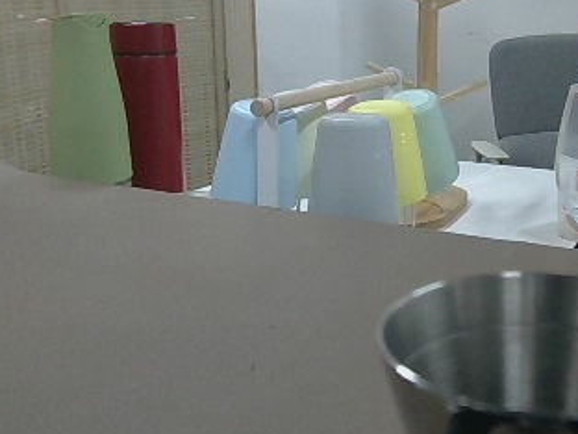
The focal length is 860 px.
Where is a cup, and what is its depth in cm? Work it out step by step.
Pixel: (354, 186)
Opposite edges: (314, 161), (393, 170)
Apparent span = √((393 − 314)² + (170 − 161)²) = 80 px
Physical span ≈ 6.3 cm
Distance = focal length × physical span / apparent span = 860 × 6.3 / 80 = 67.7 cm
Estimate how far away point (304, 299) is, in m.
0.454
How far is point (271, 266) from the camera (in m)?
0.504
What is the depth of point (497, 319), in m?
0.141
